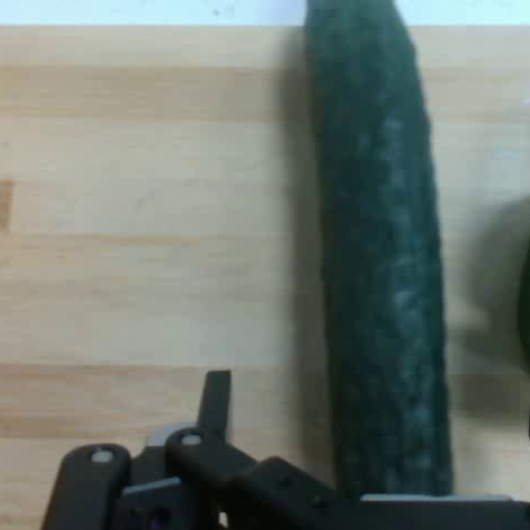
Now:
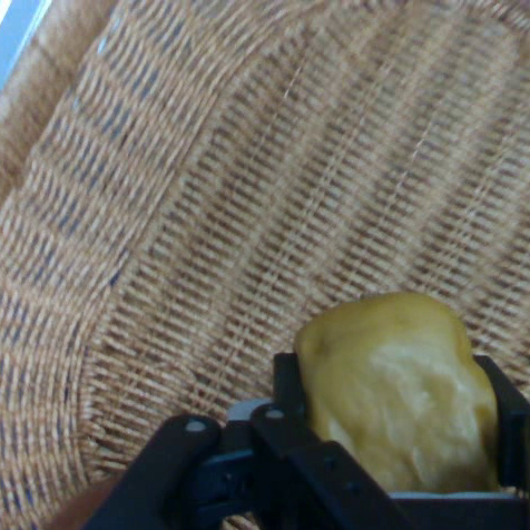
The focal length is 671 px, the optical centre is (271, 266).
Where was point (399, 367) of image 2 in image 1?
out of view
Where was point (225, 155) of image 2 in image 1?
out of view
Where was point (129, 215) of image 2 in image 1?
out of view
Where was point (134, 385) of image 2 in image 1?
out of view
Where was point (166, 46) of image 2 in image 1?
out of view
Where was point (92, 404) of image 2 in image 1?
out of view
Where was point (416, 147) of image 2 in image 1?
out of view
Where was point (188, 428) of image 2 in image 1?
on the gripper
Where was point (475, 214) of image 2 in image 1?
out of view
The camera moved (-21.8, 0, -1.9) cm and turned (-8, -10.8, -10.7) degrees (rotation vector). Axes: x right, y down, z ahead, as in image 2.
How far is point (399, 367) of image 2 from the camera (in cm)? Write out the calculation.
Same point in image 1: out of view, so can't triangulate
Depth by eye ≈ 14.8 cm
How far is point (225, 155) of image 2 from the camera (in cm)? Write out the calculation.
Same point in image 1: out of view, so can't triangulate
Depth by eye ≈ 30.2 cm
